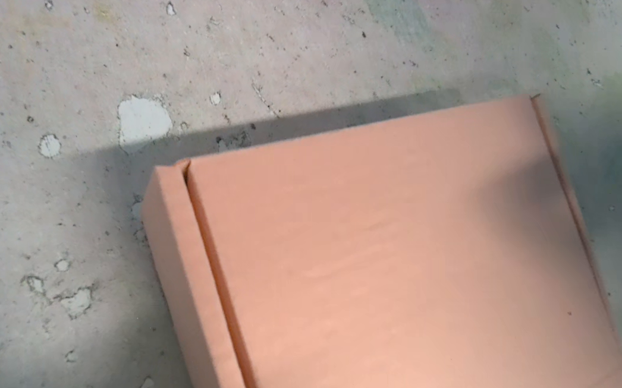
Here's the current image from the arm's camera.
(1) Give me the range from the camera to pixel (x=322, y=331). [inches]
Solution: Estimated at 4.0 inches.
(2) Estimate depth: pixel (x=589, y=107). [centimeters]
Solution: Roughly 30.5 centimeters from the viewpoint.
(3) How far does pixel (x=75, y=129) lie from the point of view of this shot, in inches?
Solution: 4.9 inches.
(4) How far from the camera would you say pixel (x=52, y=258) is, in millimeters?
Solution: That's 108 millimeters.
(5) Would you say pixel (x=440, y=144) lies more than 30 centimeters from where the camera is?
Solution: No.
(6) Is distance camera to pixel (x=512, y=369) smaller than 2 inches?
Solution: No.
